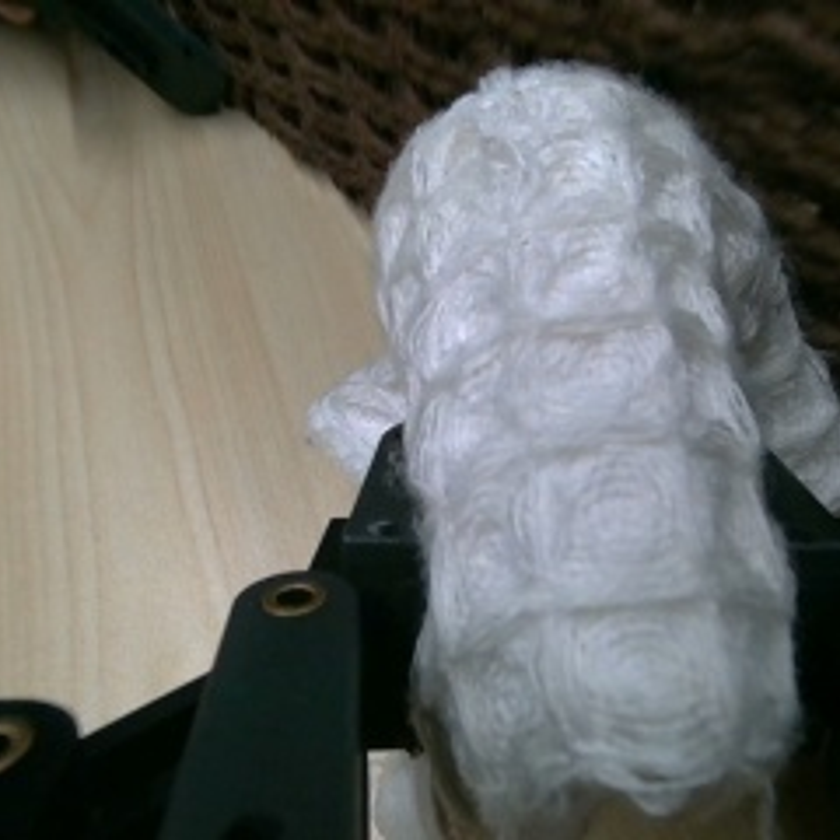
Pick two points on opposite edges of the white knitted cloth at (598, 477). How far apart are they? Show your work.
Real size ~ 6.8 cm
Edge pixels: (455, 107), (716, 783)
Size in pixels = sqrt((716 - 455)**2 + (783 - 107)**2) = 725 px
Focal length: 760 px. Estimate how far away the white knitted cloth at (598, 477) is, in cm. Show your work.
Depth = focal length * real size / size in pixels = 760 * 6.8 / 725 = 7.1 cm
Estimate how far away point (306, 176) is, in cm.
21.7
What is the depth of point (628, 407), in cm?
6.5
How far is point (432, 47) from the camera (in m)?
0.116
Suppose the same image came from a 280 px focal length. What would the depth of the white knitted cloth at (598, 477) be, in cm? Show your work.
Depth = focal length * real size / size in pixels = 280 * 6.8 / 725 = 2.6 cm
